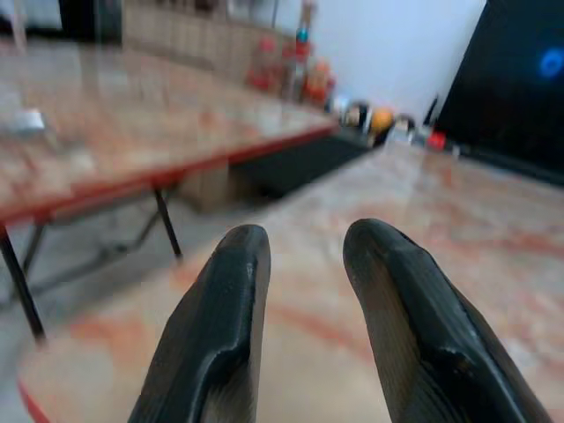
Relative to the camera, the surface at (511, 302) sits at a depth of 12 inches.
As far as I can tell, the surface at (287, 275) is 11 inches from the camera.
The z-distance from the camera to the surface at (411, 242) is 3 inches.
Measured from the camera, the farther of the surface at (125, 365) and the surface at (289, 338) is the surface at (289, 338).
The surface at (474, 278) appears at a camera distance of 13 inches.
